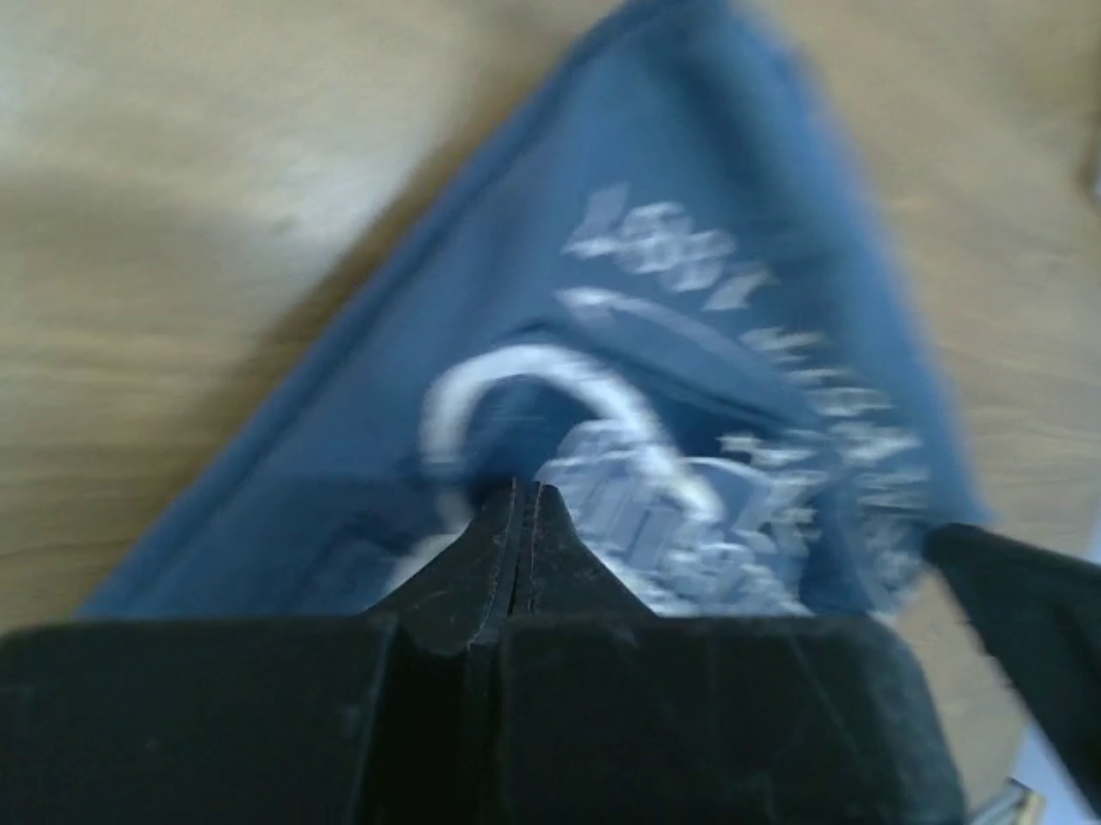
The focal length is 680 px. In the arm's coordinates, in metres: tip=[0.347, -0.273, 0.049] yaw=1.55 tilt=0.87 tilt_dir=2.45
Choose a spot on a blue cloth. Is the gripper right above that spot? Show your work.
Blue cloth: pixel (644, 313)
Going straight down, the gripper lands at: (457, 459)
Offset right in the image ≈ 0.040 m
Offset up in the image ≈ 0.037 m
Image right, in the arm's axes = (cos(yaw), sin(yaw)) = (cos(1.55), sin(1.55)) = (0.021, 1.000)
Image up, in the arm's axes = (-sin(yaw), cos(yaw)) = (-1.000, 0.021)
Move = offset right × image right + offset up × image up = 0.040 × (0.021, 1.000) + 0.037 × (-1.000, 0.021) = (-0.036, 0.041) m
Goal = tip + move = (0.347, -0.273) + (-0.036, 0.041) = (0.311, -0.232) m
Distance to move = √((-0.036)² + 0.041²) = 0.055 m
Lined up (within 0.02 m)? 0.055 ≥ 0.02, so no
